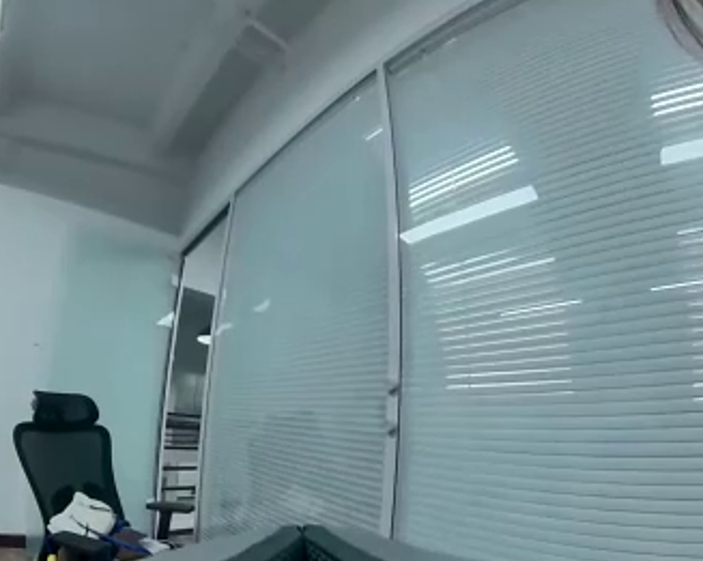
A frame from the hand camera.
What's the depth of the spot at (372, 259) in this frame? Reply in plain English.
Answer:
The spot at (372, 259) is at a depth of 948 millimetres.
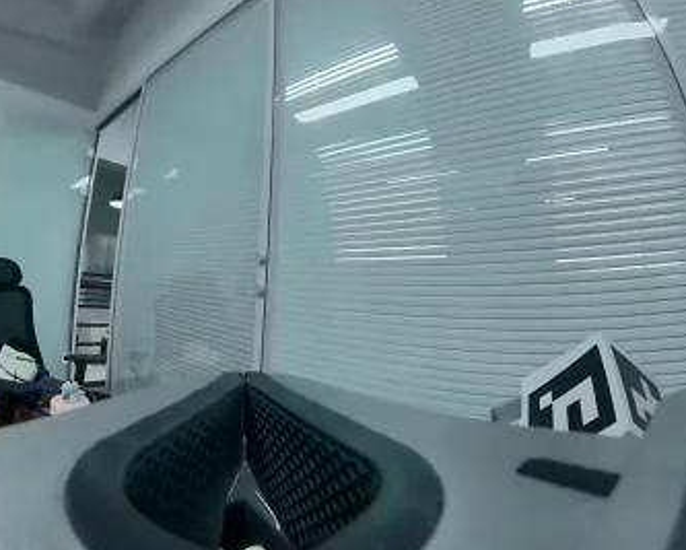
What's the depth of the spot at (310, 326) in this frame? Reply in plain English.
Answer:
The spot at (310, 326) is at a depth of 866 millimetres.
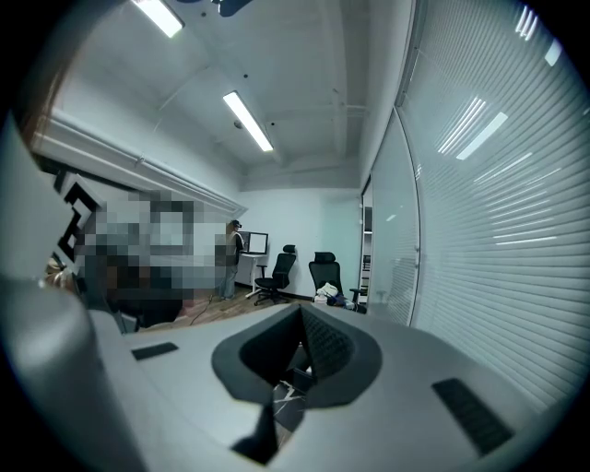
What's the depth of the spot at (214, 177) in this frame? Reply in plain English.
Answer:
The spot at (214, 177) is at a depth of 2854 millimetres.
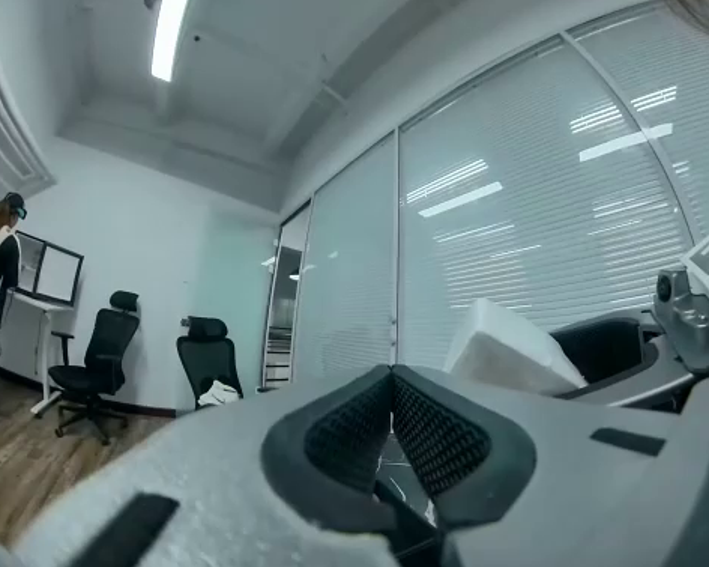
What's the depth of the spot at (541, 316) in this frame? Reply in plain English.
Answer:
The spot at (541, 316) is at a depth of 561 millimetres.
